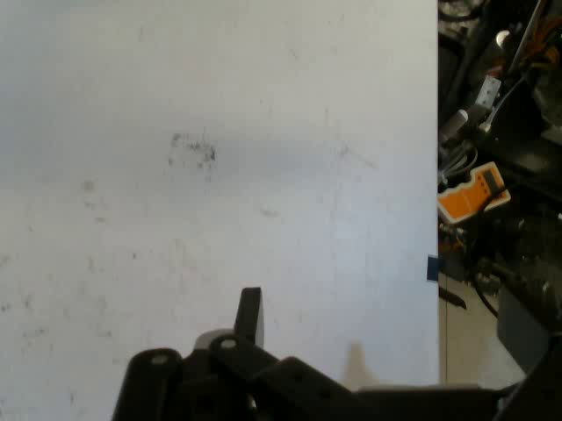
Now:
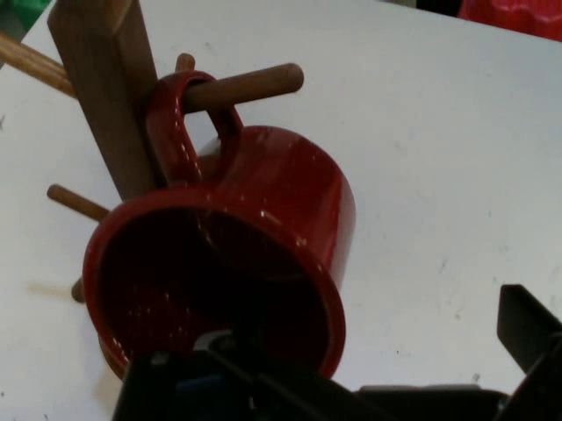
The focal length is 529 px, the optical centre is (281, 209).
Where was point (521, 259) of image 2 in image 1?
out of view
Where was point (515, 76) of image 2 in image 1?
out of view
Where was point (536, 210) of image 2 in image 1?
out of view
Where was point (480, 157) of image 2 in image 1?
out of view
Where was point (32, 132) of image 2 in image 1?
out of view
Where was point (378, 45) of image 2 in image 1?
out of view
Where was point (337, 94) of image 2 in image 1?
out of view
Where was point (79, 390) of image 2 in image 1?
out of view
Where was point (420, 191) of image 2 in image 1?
out of view
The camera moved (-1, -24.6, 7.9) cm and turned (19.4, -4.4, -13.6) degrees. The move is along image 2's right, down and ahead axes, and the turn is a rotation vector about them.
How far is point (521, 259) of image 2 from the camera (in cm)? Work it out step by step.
Match in image 1: out of view, so can't triangulate
Estimated depth ≈ 48.0 cm
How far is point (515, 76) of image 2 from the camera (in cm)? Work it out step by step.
Match in image 1: out of view, so can't triangulate
Estimated depth ≈ 58.9 cm
